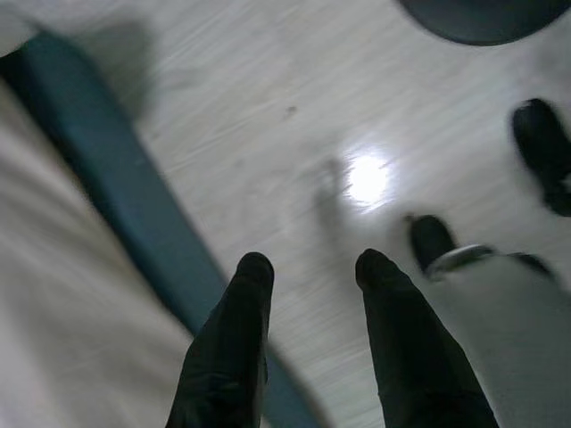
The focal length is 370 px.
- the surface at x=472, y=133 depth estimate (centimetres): 59.4
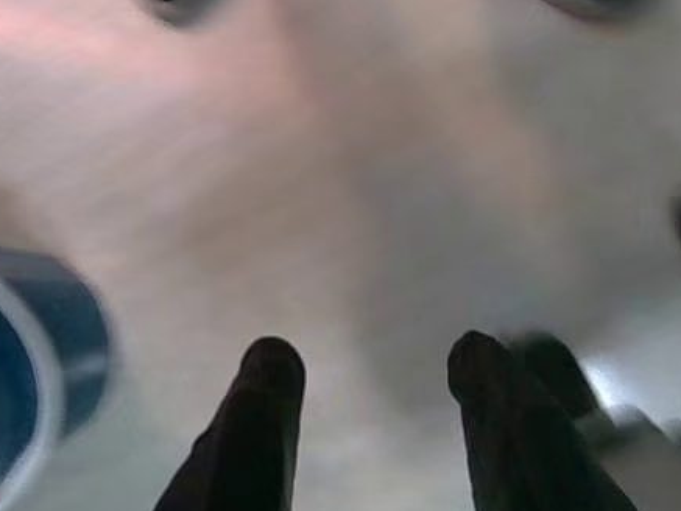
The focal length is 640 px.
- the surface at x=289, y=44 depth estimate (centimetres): 57.6
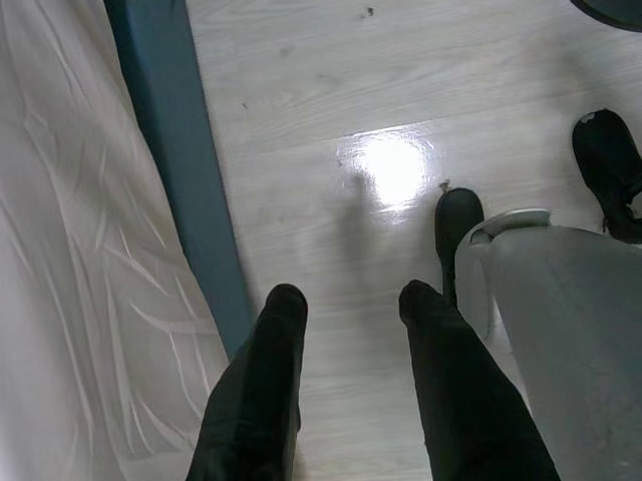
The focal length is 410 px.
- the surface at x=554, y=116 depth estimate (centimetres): 57.5
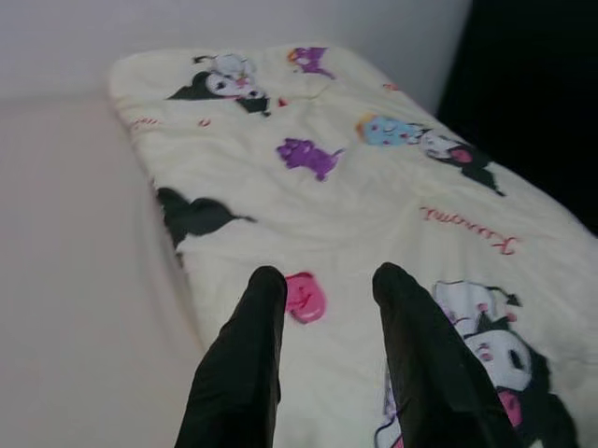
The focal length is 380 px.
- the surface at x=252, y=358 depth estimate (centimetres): 6.8
